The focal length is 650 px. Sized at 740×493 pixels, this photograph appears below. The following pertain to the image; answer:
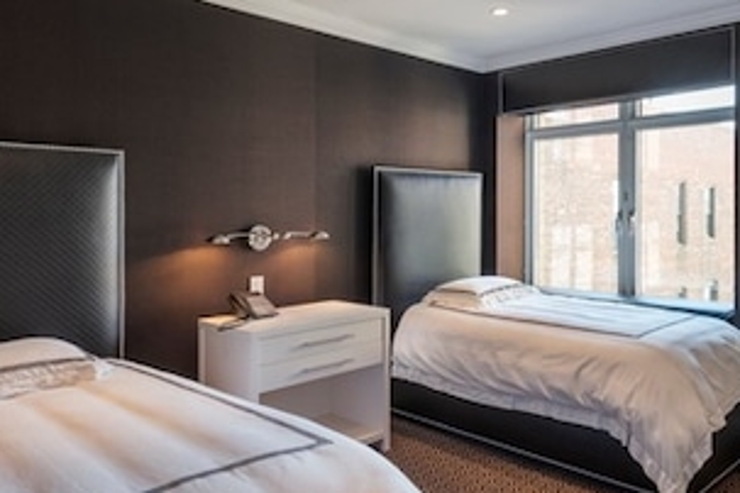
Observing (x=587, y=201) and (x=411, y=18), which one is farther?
(x=587, y=201)

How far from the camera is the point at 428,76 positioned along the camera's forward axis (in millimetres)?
4552

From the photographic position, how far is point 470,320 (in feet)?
12.1

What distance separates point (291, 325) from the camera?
3222 millimetres

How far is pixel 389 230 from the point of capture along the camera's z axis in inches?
163

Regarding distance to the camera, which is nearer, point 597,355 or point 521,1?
point 597,355

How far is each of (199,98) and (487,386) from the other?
2.11m

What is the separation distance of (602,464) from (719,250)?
1.77 meters

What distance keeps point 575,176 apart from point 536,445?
2.28m

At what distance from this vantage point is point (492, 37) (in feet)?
14.2

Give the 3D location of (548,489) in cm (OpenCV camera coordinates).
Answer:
(85, 114, 300)

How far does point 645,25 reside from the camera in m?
3.93

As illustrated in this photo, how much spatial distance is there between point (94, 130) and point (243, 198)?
0.79 m

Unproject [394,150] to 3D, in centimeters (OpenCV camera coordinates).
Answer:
(19, -64, 432)

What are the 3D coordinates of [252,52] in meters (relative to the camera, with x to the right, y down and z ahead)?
(-0.60, -1.05, 3.62)

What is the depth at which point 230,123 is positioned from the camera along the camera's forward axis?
3.55 meters

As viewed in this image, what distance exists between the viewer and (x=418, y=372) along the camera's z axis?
152 inches

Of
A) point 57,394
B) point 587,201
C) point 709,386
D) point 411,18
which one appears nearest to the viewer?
point 57,394

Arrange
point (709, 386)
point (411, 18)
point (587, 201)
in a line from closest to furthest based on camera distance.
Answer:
point (709, 386) < point (411, 18) < point (587, 201)

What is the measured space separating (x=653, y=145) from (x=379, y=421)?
259cm

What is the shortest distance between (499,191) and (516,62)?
0.99 meters

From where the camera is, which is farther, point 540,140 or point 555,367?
point 540,140

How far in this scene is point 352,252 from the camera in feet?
13.5
